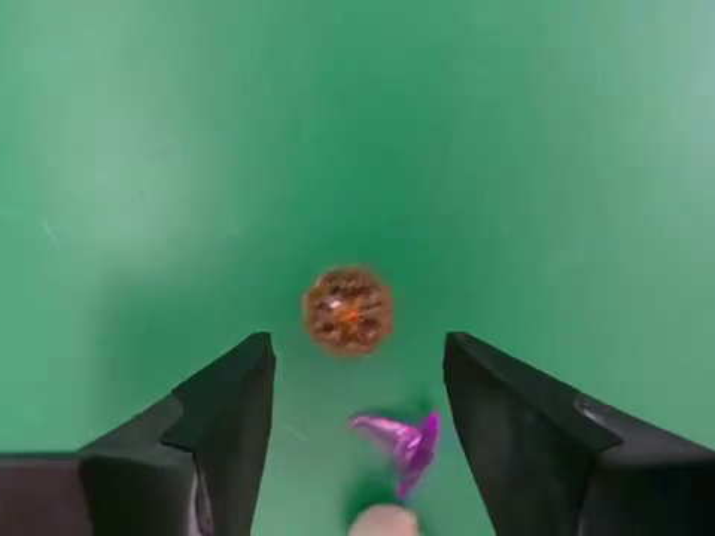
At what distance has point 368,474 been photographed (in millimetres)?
122

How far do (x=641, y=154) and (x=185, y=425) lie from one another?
0.125 meters

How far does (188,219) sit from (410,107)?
0.189ft

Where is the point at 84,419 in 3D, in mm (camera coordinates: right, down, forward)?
(-65, 36, 108)

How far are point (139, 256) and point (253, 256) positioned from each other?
0.026m

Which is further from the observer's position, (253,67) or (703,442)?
(703,442)

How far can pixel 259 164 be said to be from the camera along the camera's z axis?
0.109 m

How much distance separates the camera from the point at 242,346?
0.317 feet

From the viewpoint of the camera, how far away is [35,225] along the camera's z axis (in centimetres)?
10.2

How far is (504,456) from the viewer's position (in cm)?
8.1

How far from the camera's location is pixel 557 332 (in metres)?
0.128

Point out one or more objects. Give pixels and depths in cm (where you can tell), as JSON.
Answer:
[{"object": "purple trinket", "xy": [404, 444], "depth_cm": 12.3}, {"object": "orange trinket", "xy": [346, 310]}]

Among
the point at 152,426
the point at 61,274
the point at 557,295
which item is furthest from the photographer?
the point at 557,295

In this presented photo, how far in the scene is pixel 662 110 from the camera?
0.128 m

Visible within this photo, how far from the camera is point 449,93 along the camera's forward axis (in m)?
0.116

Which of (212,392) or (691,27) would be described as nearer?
(212,392)

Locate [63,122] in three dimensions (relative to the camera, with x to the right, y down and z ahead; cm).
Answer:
(-6.5, -3.2, 10.1)

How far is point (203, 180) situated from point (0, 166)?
4.4cm
